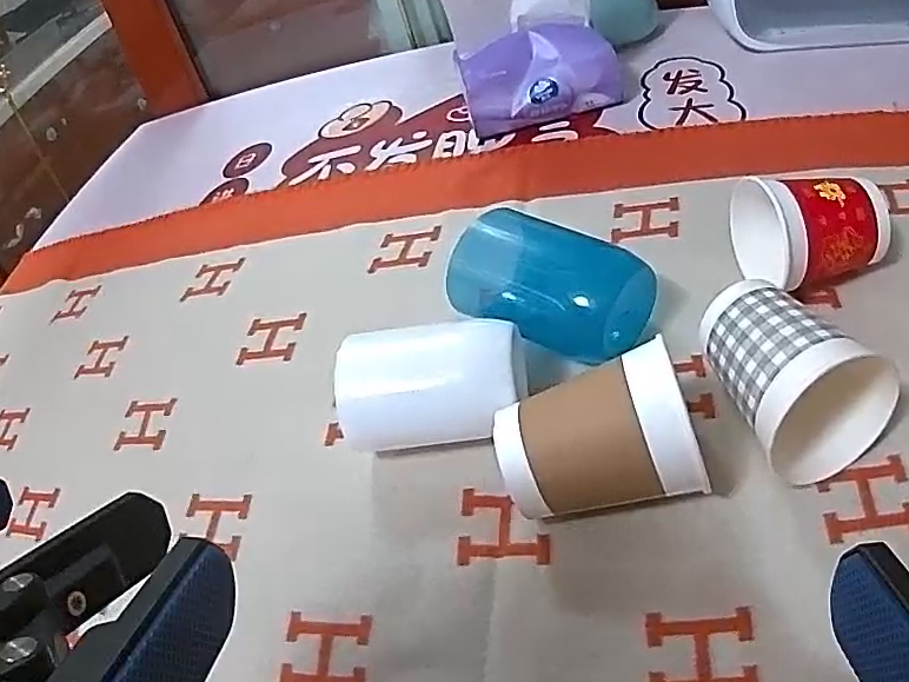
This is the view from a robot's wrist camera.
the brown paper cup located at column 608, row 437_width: 0.061 metres
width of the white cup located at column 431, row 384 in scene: 0.064 metres
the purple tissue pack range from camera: 0.597 metres
